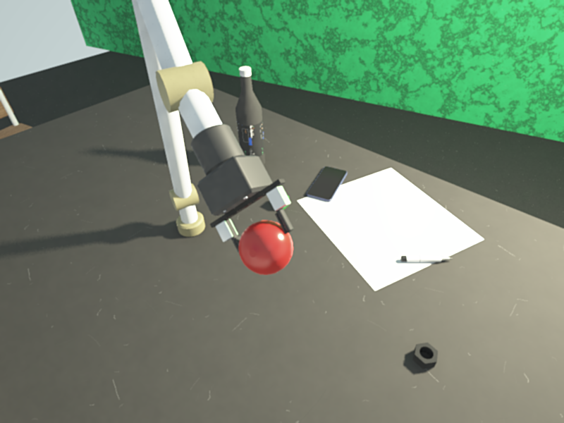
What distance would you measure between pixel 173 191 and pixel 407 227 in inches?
23.19

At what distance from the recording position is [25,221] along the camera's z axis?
40.52 inches

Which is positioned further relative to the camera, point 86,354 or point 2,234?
point 2,234

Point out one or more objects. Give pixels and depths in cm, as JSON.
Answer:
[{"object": "phone", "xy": [326, 184], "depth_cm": 110.7}, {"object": "marker", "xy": [423, 258], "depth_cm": 87.5}, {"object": "nut", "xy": [422, 360], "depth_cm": 68.4}, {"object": "bottle", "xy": [249, 118], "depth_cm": 108.0}]

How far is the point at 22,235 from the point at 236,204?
2.711 feet

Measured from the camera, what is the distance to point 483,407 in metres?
0.640

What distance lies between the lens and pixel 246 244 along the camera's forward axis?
43.4 centimetres

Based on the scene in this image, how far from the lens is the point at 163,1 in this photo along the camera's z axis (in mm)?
506

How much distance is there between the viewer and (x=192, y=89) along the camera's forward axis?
0.463m

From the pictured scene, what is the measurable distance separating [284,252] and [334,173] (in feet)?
2.453

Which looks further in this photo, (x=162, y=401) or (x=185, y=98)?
(x=162, y=401)

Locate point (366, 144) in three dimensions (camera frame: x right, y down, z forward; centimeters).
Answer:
(63.5, -49.8, 283.7)

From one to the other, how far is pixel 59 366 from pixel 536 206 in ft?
8.214

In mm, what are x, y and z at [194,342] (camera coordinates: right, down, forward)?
(-171, 258, 744)

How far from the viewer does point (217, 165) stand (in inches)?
17.58

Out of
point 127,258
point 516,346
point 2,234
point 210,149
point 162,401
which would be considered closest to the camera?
point 210,149

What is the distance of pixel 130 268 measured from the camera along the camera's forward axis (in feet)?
2.928

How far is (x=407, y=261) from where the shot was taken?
0.878 meters
